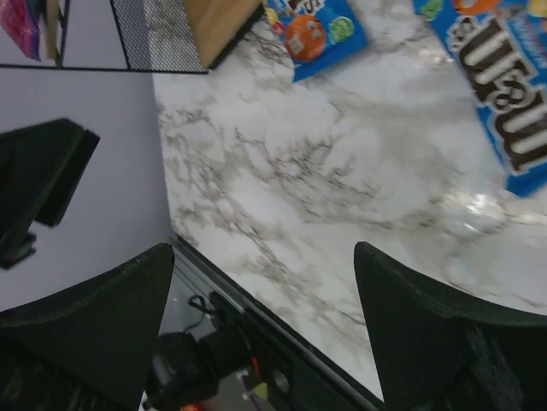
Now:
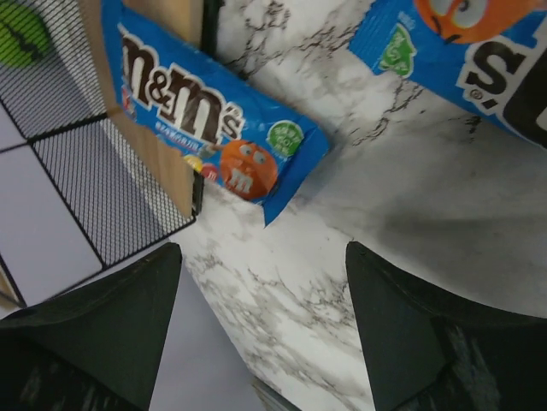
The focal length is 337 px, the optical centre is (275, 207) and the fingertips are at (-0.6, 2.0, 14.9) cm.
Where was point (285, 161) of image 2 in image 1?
[332, 44]
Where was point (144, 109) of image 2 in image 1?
out of view
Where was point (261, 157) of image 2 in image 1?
[318, 35]
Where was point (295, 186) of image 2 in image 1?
[324, 65]
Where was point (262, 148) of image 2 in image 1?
[323, 29]
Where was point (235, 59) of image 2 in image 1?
out of view
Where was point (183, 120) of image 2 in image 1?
out of view
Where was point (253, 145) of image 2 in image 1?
[318, 24]
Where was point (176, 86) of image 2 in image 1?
out of view
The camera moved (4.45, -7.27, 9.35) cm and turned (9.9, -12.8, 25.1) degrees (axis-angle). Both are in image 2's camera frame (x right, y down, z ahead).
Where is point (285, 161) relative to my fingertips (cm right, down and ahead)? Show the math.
Same point in image 1: (332, 44)
Lens distortion: small
Corrected for the turn = (332, 44) rotated by (-9.9, 12.8, -25.1) degrees = (342, 81)
Disparity in y = 81 - 161 = -80 px
Pixels from centre = 81 - 207 = -126 px
Depth = (focal length * move down - pixels from centre * move ahead) / disparity = (337 * (-7.27) - (-126) * 9.35) / (-80) = (-2449.99 - (-1178.1)) / (-80) = -1271.89 / (-80) = 15.9 cm
Right of the camera = (x - centre x) * depth / focal length = (285 - 275) * 15.9 / 337 = 0.5 cm
Down from the camera = (y - centre y) * depth / focal length = (161 - 207) * 15.9 / 337 = -2.2 cm
From the fingertips = (right, down, depth) - fingertips = (0.5, -2.2, 15.9) - (-0.6, 2.0, 14.9) = (1.1, -4.2, 1.0) cm
Is that point where the fingertips would close? no
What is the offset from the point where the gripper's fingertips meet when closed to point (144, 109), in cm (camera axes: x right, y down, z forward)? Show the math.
Same point in image 1: out of view, so can't triangulate
Depth ≈ 17.0 cm
Right of the camera = (x - centre x) * depth / focal length = (144 - 275) * 17.0 / 337 = -6.6 cm
Down from the camera = (y - centre y) * depth / focal length = (109 - 207) * 17.0 / 337 = -4.9 cm
From the fingertips = (right, down, depth) - fingertips = (-6.6, -4.9, 17.0) - (-0.6, 2.0, 14.9) = (-6.0, -6.9, 2.1) cm
Is that point where the fingertips would close? no
